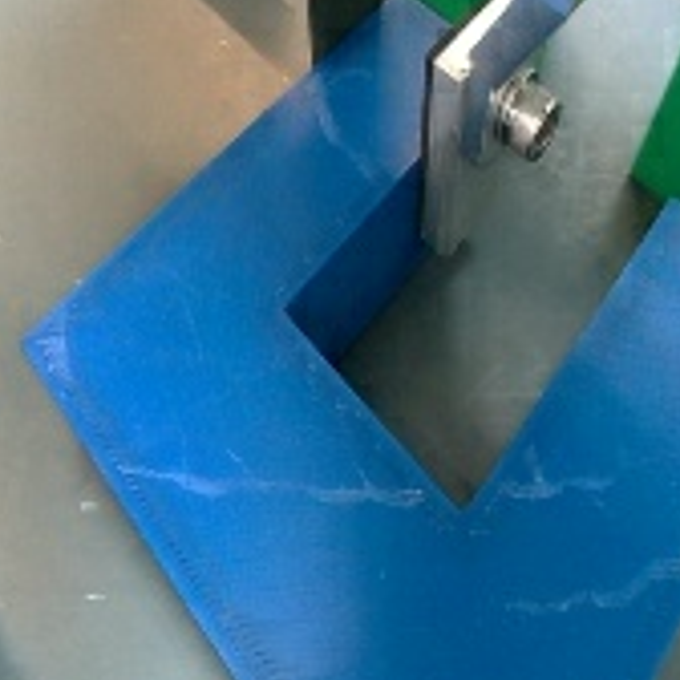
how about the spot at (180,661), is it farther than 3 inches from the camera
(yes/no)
Yes.
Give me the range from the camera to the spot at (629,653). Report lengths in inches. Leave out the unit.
3.5
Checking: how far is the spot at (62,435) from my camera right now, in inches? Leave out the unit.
5.4
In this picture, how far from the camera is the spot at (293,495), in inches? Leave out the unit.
3.9
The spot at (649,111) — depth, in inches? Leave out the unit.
6.7
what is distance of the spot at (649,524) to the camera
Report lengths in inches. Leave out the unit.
3.8
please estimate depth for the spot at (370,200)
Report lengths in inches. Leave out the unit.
4.8
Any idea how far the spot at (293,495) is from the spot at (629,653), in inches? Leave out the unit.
2.0
